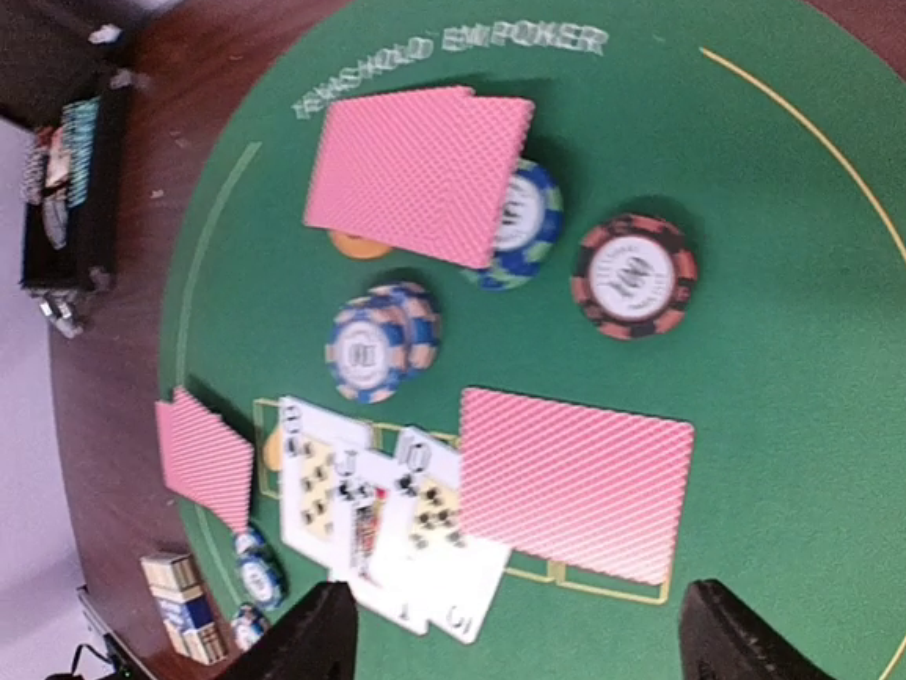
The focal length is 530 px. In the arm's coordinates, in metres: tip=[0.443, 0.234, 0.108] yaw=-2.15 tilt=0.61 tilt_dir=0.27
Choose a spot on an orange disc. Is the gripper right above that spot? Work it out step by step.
Orange disc: pixel (361, 248)
Spot straight below the gripper: (647, 478)
Gap right in the picture ≈ -0.123 m
Gap up in the picture ≈ 0.088 m
Picture right, in the arm's axes = (cos(yaw), sin(yaw)) = (cos(-2.15), sin(-2.15)) = (-0.547, -0.837)
Picture up, in the arm's axes = (-sin(yaw), cos(yaw)) = (0.837, -0.547)
Move = gap right * picture right + gap up * picture up = -0.123 * (-0.547, -0.837) + 0.088 * (0.837, -0.547) = (0.141, 0.055) m
Goal = tip + move = (0.443, 0.234) + (0.141, 0.055) = (0.584, 0.289) m
Length of the move = sqrt(0.141^2 + 0.055^2) = 0.151 m
Lined up (within 0.02 m)? 0.151 >= 0.02, so no
